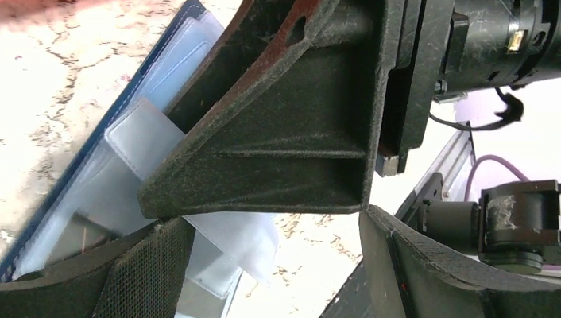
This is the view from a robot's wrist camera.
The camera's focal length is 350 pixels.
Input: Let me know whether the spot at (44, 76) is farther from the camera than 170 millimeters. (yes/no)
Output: No.
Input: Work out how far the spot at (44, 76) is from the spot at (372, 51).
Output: Roughly 121 millimeters.
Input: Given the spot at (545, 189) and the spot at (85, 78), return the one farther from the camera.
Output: The spot at (545, 189).
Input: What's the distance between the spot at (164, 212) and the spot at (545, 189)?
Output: Roughly 356 millimeters.
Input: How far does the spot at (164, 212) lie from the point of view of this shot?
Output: Roughly 120 millimeters.
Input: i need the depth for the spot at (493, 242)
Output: Roughly 329 millimeters.
